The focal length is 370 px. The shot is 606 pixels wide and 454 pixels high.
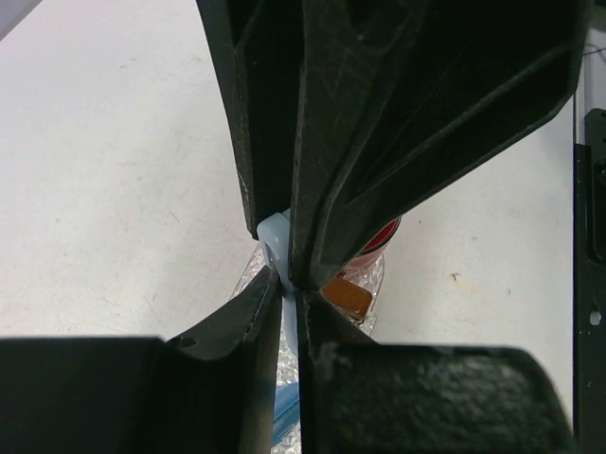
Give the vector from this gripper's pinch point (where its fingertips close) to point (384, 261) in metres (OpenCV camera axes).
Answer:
(0.083, 0.011, 0.196)

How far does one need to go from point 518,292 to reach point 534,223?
0.078 m

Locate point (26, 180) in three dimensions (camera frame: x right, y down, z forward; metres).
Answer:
(-0.282, -0.052, 0.377)

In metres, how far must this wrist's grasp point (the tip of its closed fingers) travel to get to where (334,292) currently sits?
0.103

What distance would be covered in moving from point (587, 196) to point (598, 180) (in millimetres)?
24

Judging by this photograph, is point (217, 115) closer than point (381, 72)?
No

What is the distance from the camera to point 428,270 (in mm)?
342

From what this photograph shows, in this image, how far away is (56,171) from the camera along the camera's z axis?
383 millimetres

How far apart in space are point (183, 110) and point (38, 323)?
0.848ft

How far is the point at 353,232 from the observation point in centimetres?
8.8

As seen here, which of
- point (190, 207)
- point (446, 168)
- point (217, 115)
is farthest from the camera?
point (217, 115)

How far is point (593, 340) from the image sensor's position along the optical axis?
31.6cm

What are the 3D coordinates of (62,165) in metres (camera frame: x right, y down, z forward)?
(-0.251, -0.070, 0.386)

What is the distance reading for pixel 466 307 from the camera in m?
0.327

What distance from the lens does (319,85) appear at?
5.7 cm

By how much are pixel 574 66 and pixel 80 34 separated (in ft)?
1.884

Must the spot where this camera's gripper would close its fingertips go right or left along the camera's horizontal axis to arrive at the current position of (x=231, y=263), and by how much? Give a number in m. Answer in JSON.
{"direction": "left", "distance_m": 0.059}

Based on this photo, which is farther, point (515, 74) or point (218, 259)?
point (218, 259)

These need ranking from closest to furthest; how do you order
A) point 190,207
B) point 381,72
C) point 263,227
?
point 381,72
point 263,227
point 190,207

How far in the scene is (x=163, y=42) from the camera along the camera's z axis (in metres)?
0.471

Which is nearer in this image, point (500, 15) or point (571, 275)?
point (500, 15)

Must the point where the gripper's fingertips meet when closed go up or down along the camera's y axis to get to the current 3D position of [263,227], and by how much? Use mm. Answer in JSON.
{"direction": "up", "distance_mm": 18}

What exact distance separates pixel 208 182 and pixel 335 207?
32.4cm

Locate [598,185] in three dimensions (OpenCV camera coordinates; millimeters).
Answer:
(308, -47, 380)

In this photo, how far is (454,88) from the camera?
2.60 inches

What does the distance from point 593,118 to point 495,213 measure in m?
0.186

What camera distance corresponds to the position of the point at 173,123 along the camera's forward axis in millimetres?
413
